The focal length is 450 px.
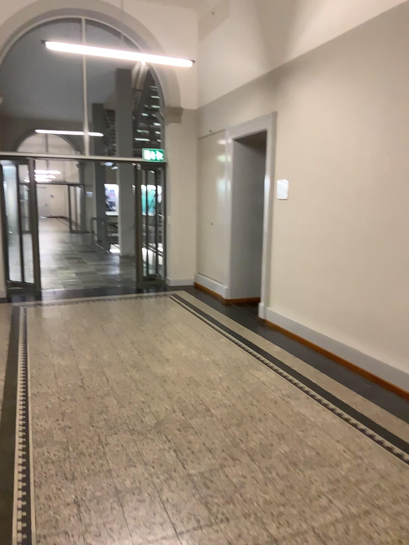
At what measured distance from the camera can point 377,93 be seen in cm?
374

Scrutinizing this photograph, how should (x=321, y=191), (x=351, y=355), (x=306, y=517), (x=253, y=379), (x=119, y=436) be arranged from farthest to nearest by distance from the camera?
(x=321, y=191) > (x=351, y=355) > (x=253, y=379) > (x=119, y=436) > (x=306, y=517)

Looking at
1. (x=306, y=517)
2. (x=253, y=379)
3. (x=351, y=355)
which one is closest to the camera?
(x=306, y=517)

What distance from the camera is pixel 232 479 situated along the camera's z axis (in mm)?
2490

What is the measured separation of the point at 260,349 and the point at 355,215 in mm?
1647

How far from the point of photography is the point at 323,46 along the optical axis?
438cm

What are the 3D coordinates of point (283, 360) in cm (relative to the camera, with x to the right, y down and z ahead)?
(77, 90, 436)

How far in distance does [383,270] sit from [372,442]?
1.44 metres

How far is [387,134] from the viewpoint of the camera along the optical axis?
3.63 metres

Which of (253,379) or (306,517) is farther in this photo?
(253,379)

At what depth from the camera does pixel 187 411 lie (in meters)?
3.29

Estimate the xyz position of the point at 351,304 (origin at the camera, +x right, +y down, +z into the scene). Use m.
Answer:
(1.35, 0.35, 4.15)

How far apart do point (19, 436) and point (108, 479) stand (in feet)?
2.58

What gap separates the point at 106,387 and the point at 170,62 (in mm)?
3415

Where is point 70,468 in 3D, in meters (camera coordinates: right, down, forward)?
(-0.75, 1.14, 2.56)

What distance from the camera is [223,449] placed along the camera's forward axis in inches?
110

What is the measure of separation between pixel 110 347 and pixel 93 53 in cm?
293

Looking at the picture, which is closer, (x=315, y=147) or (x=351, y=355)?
(x=351, y=355)

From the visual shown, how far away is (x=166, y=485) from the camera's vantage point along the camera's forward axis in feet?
7.97

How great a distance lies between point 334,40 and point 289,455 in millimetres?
3654

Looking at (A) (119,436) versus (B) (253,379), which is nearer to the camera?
(A) (119,436)

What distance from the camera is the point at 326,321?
4.53 meters

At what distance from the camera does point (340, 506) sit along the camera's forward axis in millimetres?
2271
